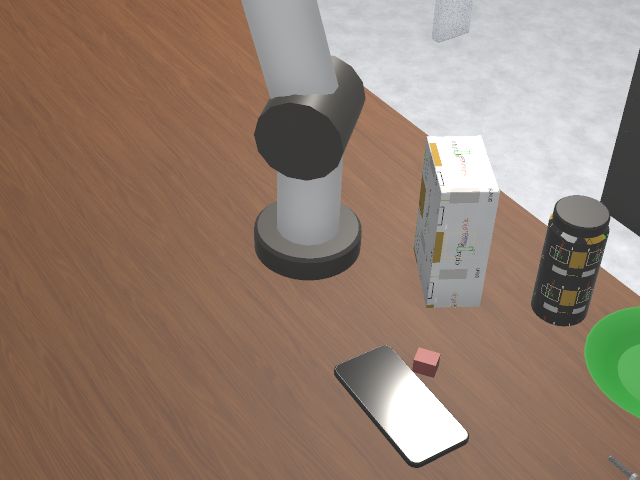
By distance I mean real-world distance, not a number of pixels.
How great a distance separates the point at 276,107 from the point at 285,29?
0.085m

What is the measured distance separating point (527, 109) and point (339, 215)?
1.870 m

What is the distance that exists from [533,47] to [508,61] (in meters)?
0.129

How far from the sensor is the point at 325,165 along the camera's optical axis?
1130 mm

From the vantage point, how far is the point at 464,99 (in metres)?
3.016

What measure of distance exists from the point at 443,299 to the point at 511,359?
107 millimetres

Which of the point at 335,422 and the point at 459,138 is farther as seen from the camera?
the point at 459,138

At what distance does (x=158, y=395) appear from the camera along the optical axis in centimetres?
109.2

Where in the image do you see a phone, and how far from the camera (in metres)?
(401, 406), 1.080 metres

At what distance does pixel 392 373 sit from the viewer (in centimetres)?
111.5

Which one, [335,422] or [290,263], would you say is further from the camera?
[290,263]

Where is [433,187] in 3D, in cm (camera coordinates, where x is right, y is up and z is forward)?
(12.5, 5.8, 114.3)

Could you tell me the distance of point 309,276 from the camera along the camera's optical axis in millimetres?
1227

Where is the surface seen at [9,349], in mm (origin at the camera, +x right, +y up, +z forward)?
(-340, -120, 1136)

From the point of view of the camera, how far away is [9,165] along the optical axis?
1394 millimetres

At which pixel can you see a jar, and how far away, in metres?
(570, 260), 1.120 metres

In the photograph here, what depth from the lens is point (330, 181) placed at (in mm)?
1182

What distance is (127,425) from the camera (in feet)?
3.479
